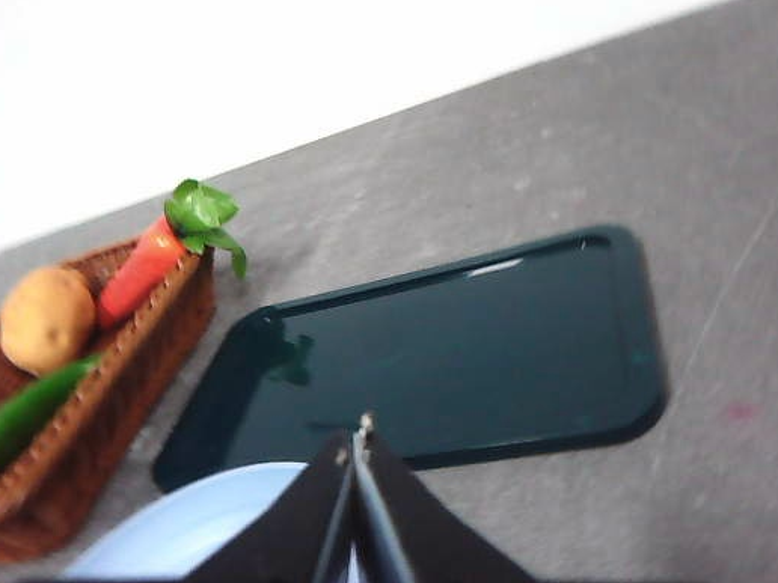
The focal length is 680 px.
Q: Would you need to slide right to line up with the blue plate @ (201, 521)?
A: no
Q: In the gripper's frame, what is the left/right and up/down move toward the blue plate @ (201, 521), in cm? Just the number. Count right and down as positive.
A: [-7.3, 13.6]
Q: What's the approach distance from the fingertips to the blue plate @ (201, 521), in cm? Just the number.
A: 16.3
